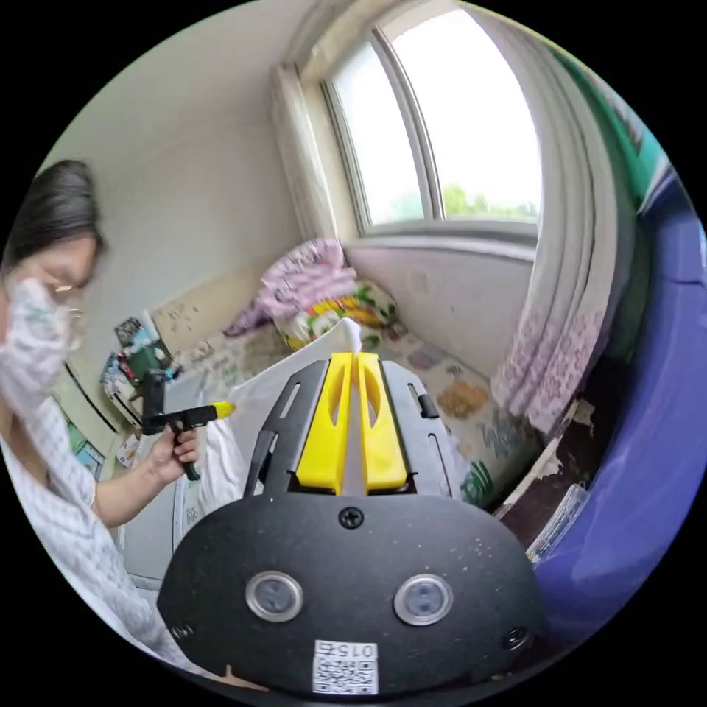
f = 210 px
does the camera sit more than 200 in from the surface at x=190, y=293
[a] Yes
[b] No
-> b
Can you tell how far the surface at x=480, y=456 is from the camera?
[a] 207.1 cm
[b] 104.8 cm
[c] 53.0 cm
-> c
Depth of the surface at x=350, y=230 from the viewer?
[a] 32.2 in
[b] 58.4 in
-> b
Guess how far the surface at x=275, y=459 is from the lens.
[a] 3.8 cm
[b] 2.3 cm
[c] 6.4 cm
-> c
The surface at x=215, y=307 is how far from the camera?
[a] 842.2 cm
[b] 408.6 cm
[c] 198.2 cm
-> c
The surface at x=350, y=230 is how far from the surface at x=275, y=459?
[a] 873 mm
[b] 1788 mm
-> b
